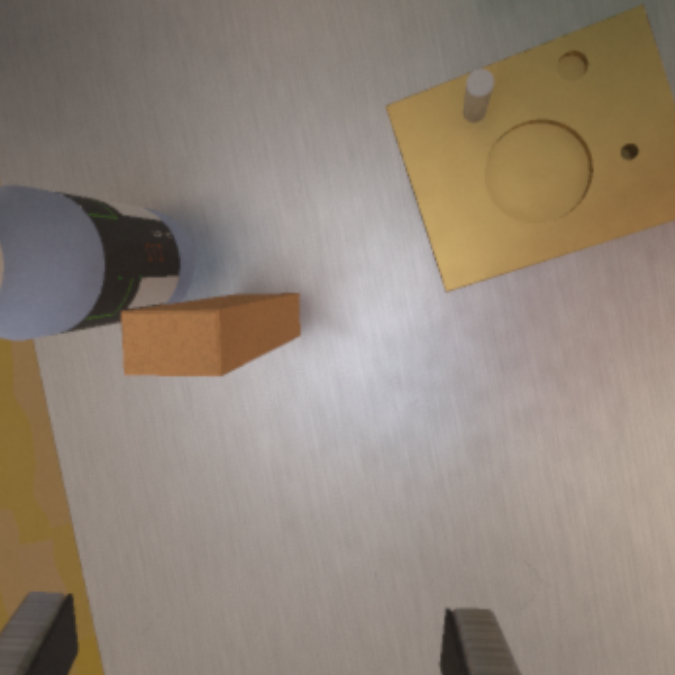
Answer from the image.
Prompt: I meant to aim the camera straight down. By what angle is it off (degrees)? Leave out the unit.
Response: 11

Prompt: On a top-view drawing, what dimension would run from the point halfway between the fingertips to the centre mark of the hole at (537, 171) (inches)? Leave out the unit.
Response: 4.8

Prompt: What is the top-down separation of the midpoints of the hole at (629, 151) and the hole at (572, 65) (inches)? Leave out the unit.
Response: 1.3

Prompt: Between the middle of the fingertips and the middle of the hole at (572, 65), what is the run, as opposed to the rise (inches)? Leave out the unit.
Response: 6.2

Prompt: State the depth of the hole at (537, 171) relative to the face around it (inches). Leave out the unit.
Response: 0.2

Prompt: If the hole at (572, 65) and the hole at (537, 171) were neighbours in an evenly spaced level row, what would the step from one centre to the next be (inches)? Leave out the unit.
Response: 1.4

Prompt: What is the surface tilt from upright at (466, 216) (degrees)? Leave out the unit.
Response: 90

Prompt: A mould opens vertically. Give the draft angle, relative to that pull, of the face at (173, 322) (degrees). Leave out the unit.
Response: 88

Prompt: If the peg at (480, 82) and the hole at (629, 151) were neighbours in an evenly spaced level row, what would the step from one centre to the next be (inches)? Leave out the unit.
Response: 2.0

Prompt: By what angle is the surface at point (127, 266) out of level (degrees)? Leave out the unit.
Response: 90

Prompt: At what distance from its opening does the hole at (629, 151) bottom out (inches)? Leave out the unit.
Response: 0.4

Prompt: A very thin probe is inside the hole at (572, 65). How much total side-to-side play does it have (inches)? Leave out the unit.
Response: 0.4

